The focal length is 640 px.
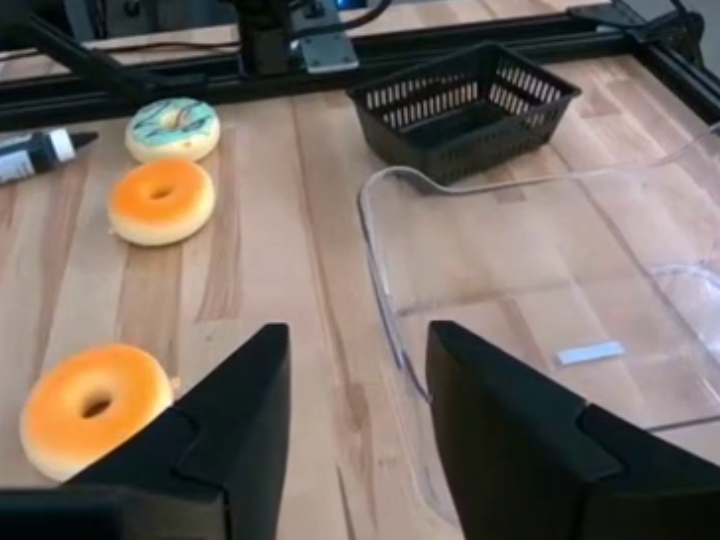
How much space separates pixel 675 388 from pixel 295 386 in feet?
0.707

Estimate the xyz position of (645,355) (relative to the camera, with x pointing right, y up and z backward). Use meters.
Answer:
(0.168, -0.050, -0.395)

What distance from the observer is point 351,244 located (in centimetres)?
47.2

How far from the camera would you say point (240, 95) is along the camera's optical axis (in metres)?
0.619

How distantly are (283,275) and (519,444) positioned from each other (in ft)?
1.264

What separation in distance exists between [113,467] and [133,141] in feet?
1.693

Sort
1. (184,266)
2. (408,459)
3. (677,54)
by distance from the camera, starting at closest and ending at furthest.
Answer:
(408,459) < (184,266) < (677,54)

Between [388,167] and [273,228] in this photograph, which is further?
[388,167]

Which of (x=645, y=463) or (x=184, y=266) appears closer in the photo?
(x=645, y=463)

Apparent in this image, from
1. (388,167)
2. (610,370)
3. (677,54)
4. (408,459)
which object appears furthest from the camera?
(677,54)

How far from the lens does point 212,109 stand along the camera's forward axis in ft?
1.835

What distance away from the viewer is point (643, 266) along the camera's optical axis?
1.468 feet

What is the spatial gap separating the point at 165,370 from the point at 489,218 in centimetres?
25.6

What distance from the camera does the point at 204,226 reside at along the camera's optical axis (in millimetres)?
490

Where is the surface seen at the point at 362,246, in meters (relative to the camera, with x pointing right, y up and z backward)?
(0.001, 0.018, -0.470)

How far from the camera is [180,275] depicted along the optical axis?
45.2cm

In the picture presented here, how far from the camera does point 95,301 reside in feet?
1.431

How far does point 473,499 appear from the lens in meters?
0.087

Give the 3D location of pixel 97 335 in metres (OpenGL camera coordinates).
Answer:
(-0.172, -0.043, -0.414)

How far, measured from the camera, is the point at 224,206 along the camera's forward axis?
50.8 centimetres

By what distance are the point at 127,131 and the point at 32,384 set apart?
0.808 ft

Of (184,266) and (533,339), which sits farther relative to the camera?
(184,266)

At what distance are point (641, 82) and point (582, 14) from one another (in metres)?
0.111
